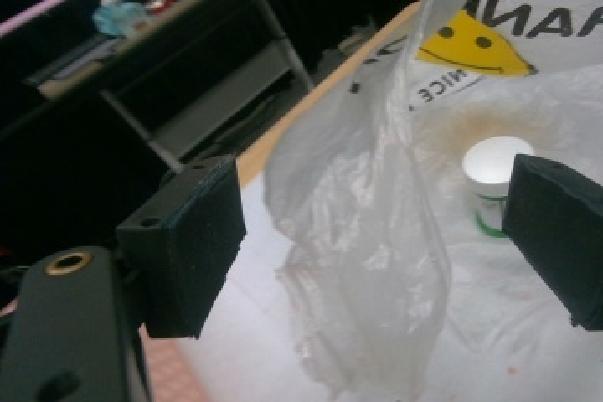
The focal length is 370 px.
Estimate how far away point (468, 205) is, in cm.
26.7
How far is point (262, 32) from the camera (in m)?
1.67
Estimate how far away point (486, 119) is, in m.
0.32
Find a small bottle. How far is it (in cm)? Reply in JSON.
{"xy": [121, 19], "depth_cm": 105.9}
